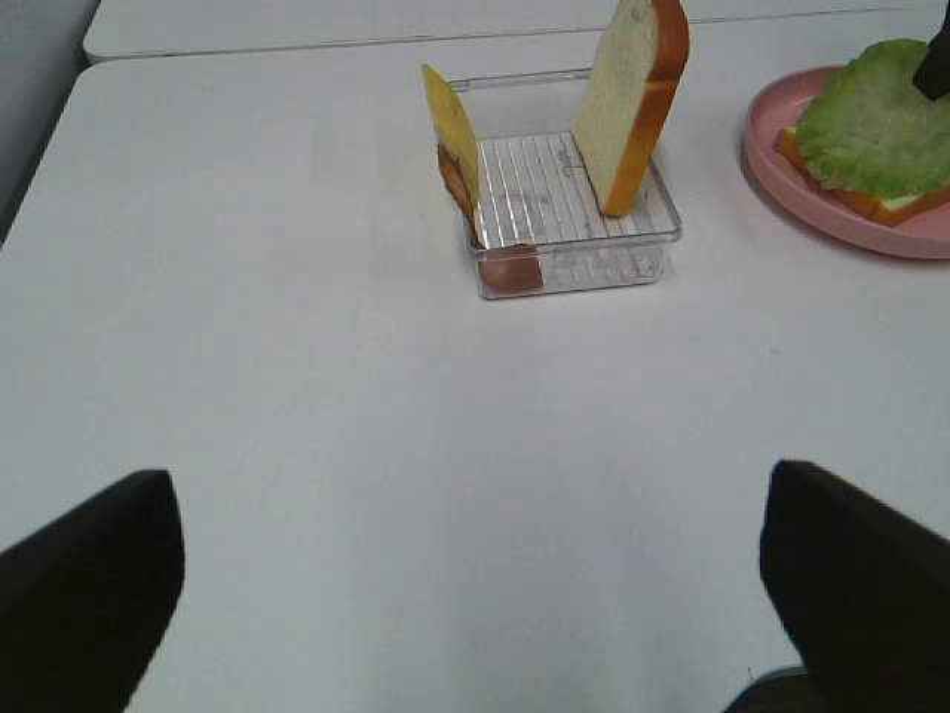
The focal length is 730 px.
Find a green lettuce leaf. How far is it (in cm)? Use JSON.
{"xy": [872, 137], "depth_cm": 51.2}
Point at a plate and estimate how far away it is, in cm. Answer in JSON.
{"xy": [922, 236], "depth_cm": 47.4}
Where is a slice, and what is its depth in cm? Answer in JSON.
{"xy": [641, 55], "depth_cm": 46.5}
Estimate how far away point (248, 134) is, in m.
0.60
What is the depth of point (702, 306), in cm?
47.7
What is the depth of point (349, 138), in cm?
59.6
